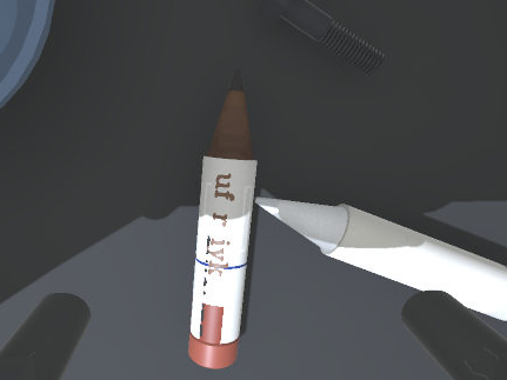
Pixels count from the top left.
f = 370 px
TCP delta to the surface at [229, 185]: left: 2 millimeters / up: 24 millimeters / forward: 32 millimeters
the marker at [222, 235] depth value: 116 millimeters
offset from gripper axis to the marker at [222, 235]: left: 4 millimeters / up: 8 millimeters
the marker at [408, 257] approach depth from the gripper tips: 30 millimeters
left-right and up-down from the gripper axis to the marker at [408, 257]: right: 56 millimeters / up: 1 millimeter
fingertips to the surface at [273, 239] along approach axis: 47 millimeters
end effector to the surface at [388, 231] axial: 33 millimeters
the surface at [273, 239] left-right relation to gripper: right
